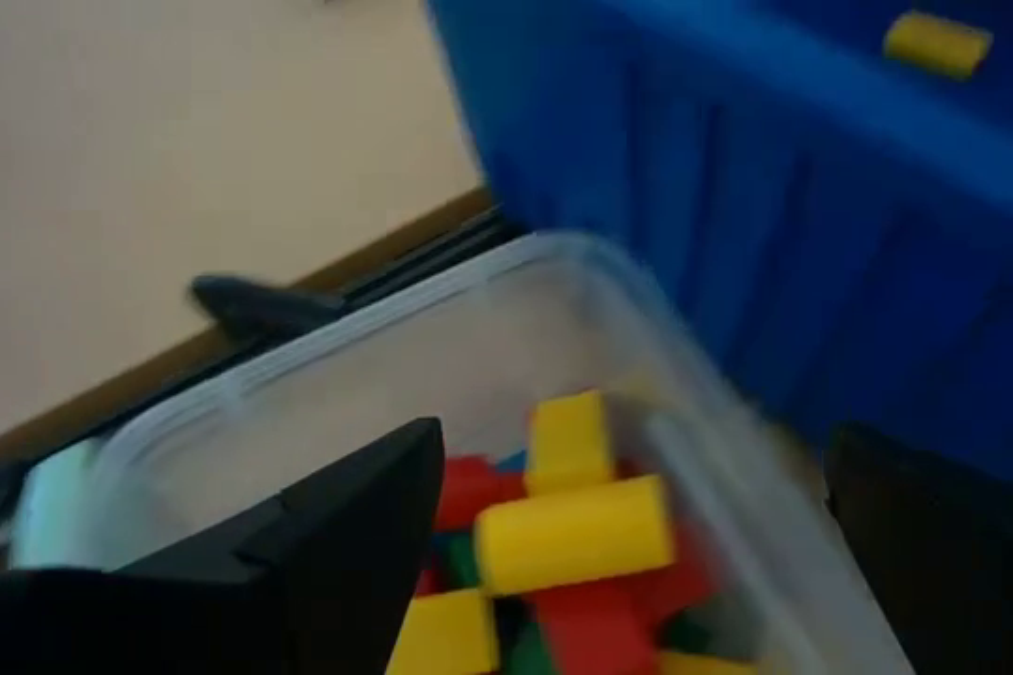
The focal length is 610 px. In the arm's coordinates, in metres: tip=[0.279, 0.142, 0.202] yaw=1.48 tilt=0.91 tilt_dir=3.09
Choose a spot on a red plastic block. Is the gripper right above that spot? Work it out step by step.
Red plastic block: at (595, 636)
Where the gripper would land: (638, 570)
Error right in the image ≈ -0.015 m
Error up in the image ≈ -0.017 m
Image right, in the arm's axes = (cos(yaw), sin(yaw)) = (cos(1.48), sin(1.48)) = (0.091, 0.996)
Image up, in the arm's axes = (-sin(yaw), cos(yaw)) = (-0.996, 0.091)
Move = error right × image right + error up × image up = -0.015 × (0.091, 0.996) + (-0.017) × (-0.996, 0.091) = (0.016, -0.016) m
Goal = tip + move = (0.279, 0.142) + (0.016, -0.016) = (0.295, 0.126) m
Distance to move = √(0.016² + (-0.016)²) = 0.023 m
Lined up (within 0.02 m)? 0.023 ≥ 0.02, so no
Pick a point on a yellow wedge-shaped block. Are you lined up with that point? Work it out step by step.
Yellow wedge-shaped block: at (571, 462)
Where the gripper would land: (638, 570)
Error right in the image ≈ -0.023 m
Error up in the image ≈ 0.039 m
Image right, in the arm's axes = (cos(yaw), sin(yaw)) = (cos(1.48), sin(1.48)) = (0.091, 0.996)
Image up, in the arm's axes = (-sin(yaw), cos(yaw)) = (-0.996, 0.091)
Move = error right × image right + error up × image up = -0.023 × (0.091, 0.996) + 0.039 × (-0.996, 0.091) = (-0.041, -0.019) m
Goal = tip + move = (0.279, 0.142) + (-0.041, -0.019) = (0.238, 0.123) m
Distance to move = √((-0.041)² + (-0.019)²) = 0.045 m
Lined up (within 0.02 m)? 0.045 ≥ 0.02, so no
